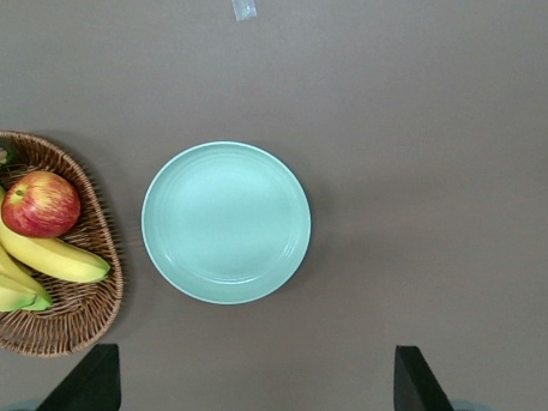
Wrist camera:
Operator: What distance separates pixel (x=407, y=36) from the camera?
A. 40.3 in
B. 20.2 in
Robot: B
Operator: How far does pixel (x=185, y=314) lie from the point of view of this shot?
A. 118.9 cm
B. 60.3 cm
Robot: B
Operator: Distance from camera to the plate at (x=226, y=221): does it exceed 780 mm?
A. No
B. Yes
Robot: A
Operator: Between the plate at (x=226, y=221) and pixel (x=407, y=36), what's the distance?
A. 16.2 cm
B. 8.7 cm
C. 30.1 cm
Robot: C
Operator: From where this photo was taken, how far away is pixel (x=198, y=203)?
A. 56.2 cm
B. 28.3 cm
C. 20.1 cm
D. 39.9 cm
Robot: A
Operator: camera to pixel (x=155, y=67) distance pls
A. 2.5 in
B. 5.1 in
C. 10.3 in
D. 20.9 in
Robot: D
